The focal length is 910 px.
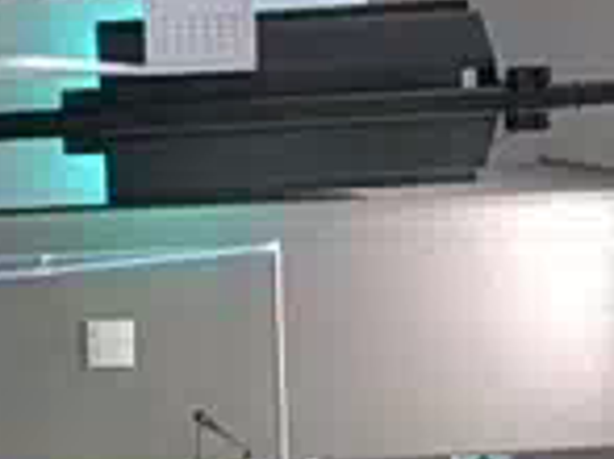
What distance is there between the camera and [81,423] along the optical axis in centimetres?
237.1

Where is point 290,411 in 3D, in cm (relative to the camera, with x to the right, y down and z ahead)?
(-5.7, 48.1, 250.9)

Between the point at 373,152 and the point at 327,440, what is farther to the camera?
the point at 327,440

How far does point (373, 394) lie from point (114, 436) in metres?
0.695

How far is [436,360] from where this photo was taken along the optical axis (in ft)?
8.408

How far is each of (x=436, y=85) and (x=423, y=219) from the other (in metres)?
0.881

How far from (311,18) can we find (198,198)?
39.7 cm

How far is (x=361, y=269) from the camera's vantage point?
2485 mm

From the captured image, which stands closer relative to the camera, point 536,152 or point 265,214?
point 265,214

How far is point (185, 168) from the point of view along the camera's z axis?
1.648m

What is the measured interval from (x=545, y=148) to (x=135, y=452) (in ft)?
6.024

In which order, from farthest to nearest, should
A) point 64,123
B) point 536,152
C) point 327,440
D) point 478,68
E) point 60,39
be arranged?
point 536,152, point 327,440, point 60,39, point 478,68, point 64,123

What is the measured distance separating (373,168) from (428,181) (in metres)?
0.118

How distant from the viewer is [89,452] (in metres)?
2.384

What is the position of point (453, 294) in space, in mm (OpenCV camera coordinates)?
(365, 164, 2545)

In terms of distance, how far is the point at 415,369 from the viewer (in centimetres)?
255.4

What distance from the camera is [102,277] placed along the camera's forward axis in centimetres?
233.7

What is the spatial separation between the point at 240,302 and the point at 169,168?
0.839 m

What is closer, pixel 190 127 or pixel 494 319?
pixel 190 127

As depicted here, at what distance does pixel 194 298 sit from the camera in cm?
239.4

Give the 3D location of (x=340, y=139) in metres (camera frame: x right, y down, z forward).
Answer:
(0.054, -0.165, 1.692)

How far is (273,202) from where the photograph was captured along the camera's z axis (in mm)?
2393

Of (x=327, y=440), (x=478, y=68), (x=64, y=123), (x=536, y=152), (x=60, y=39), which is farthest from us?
(x=536, y=152)
